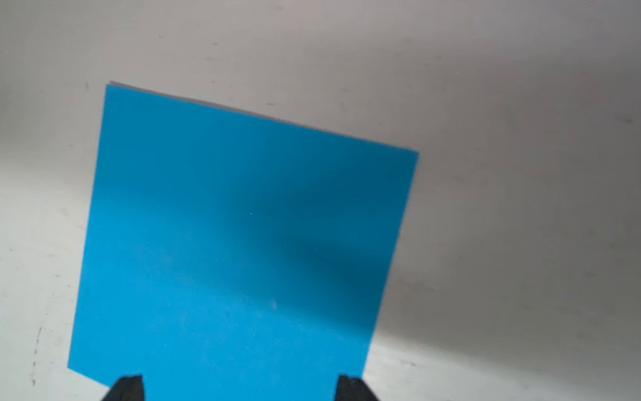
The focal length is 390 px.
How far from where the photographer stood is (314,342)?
149mm

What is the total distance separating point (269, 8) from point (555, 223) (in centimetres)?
11.3

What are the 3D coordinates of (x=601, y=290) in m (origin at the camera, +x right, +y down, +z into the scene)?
(0.082, 0.025, 0.142)

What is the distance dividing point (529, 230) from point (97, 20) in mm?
170

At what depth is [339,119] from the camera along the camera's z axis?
0.139 meters

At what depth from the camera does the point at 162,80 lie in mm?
138

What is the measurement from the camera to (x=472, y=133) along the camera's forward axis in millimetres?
138

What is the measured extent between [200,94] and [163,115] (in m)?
0.017

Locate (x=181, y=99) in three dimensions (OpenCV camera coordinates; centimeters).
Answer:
(-5.4, -3.6, 14.0)

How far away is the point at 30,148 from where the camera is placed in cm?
14.4

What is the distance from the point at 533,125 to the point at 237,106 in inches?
3.73

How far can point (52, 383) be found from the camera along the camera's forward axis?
0.156 m

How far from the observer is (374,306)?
0.479 ft

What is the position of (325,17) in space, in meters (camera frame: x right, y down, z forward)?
(0.001, -0.059, 0.134)

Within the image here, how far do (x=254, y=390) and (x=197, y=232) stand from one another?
0.201 feet

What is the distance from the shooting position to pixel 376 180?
0.141 metres

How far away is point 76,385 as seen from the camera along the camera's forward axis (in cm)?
15.5

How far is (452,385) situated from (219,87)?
12.6cm
